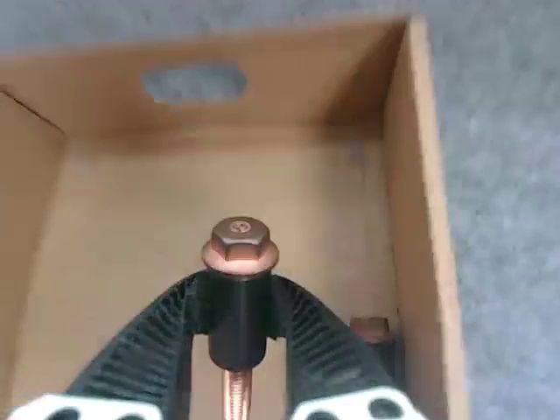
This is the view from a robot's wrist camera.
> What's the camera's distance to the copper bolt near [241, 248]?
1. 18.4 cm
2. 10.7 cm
2. 10.7 cm
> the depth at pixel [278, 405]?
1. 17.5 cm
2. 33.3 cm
1. 17.5 cm
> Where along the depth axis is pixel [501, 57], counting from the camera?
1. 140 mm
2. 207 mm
2. 207 mm
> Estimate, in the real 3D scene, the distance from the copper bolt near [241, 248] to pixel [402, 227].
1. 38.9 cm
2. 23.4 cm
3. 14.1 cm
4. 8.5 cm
4. 8.5 cm
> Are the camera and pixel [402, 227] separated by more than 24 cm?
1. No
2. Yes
1. No
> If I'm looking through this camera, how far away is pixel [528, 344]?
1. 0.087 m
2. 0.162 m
2. 0.162 m
